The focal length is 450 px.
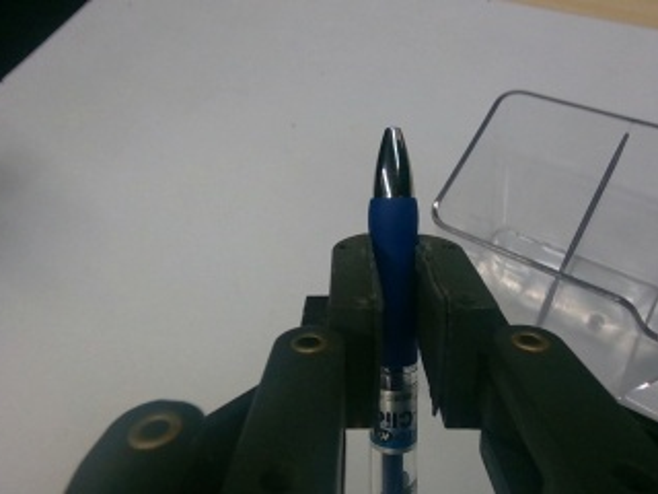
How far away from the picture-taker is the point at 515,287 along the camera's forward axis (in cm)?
21.9

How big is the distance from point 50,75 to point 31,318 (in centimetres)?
26.4

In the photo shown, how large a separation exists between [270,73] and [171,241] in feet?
0.507

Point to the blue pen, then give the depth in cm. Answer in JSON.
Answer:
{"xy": [391, 256], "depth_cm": 9.5}

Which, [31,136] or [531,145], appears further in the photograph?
[31,136]

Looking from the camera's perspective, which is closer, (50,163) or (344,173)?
(344,173)

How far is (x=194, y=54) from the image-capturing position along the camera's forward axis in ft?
1.303

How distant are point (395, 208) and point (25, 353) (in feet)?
1.009

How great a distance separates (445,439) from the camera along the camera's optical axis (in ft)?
0.669

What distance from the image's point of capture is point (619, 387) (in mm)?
189

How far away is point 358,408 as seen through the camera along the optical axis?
74mm

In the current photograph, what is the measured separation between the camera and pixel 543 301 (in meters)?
0.213

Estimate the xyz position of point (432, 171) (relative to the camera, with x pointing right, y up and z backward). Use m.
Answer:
(0.064, 0.046, -0.271)

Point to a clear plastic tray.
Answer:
(630, 237)

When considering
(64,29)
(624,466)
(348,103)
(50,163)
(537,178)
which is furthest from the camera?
(64,29)

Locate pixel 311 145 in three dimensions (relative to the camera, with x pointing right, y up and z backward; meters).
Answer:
(-0.011, 0.070, -0.309)

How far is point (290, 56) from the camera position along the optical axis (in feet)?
1.173

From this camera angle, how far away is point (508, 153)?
168 millimetres

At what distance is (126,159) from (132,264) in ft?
0.325
